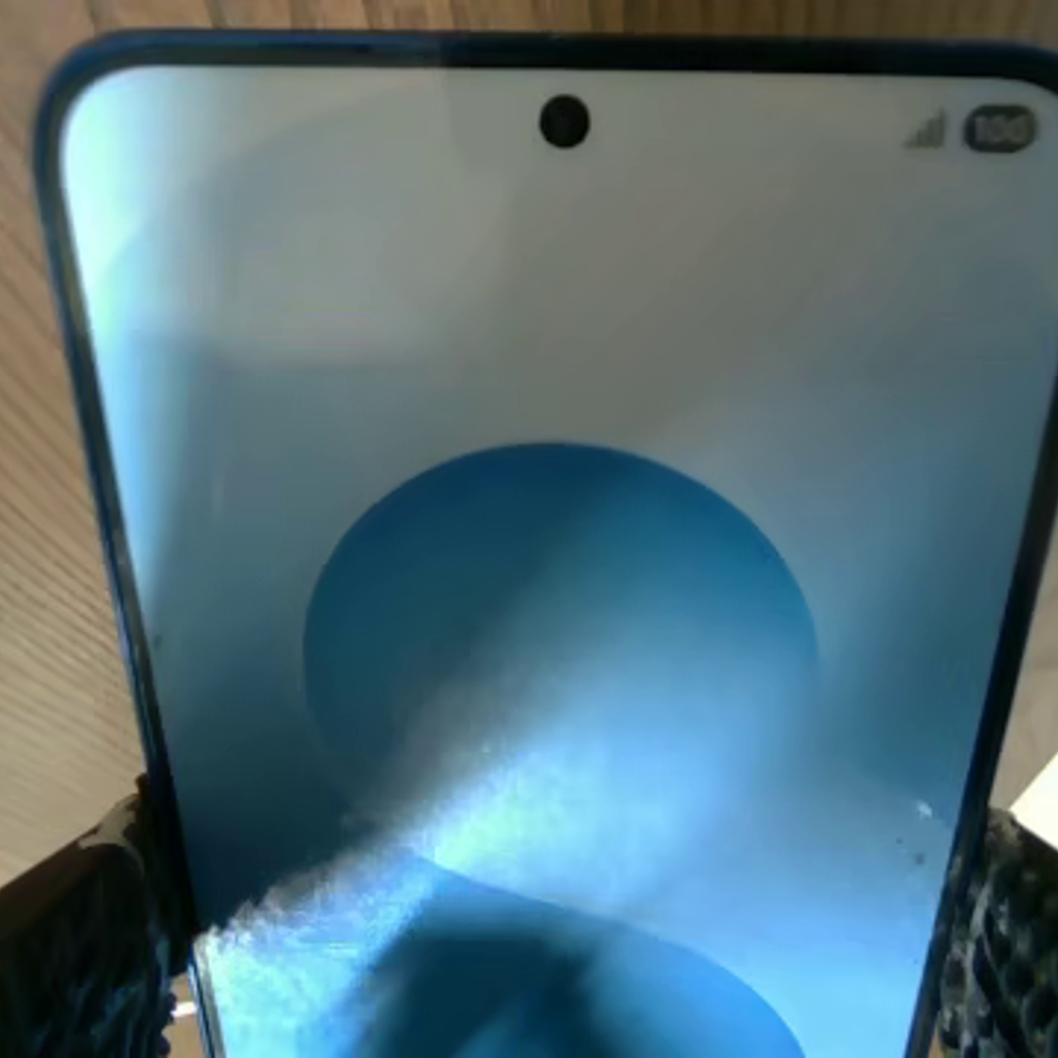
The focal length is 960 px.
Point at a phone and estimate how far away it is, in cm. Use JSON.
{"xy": [580, 327], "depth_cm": 6.8}
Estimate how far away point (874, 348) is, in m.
0.066
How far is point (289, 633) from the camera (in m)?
0.079
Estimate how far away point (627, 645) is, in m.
0.077
